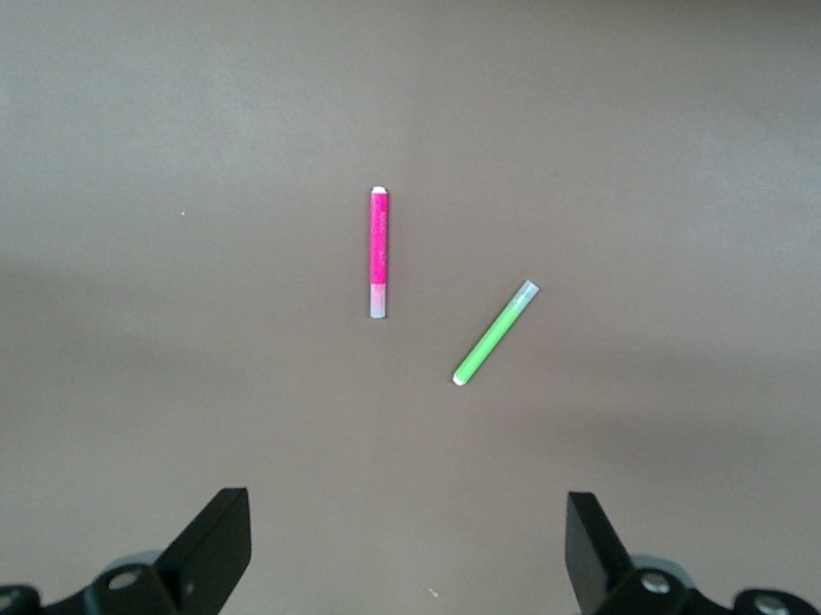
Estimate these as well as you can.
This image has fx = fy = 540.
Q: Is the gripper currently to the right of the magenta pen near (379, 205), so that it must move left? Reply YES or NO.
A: YES
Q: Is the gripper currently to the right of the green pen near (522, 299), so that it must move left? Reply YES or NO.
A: NO
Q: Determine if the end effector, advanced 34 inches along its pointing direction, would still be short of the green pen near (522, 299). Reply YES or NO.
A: NO
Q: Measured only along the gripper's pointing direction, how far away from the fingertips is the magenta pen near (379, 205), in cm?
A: That'd be 39.6 centimeters.
